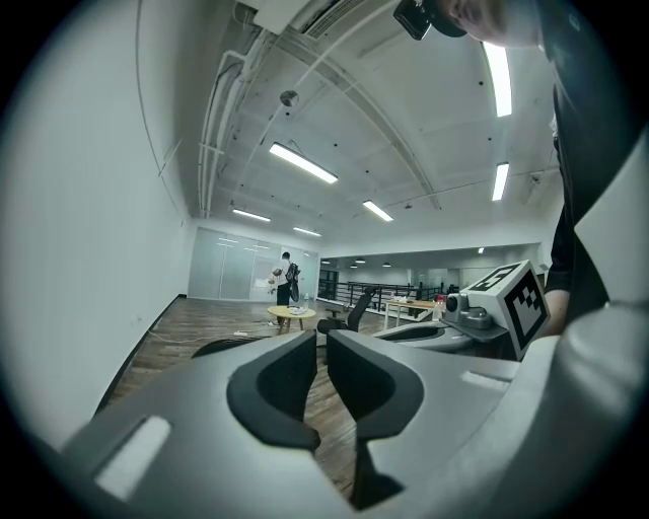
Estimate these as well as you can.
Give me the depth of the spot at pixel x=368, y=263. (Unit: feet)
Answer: 18.4 feet
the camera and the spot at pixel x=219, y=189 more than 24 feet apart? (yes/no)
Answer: No
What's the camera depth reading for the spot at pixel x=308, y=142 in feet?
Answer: 8.2 feet
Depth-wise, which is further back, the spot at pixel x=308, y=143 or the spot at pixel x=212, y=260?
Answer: The spot at pixel x=212, y=260
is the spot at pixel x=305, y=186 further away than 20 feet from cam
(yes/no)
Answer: No
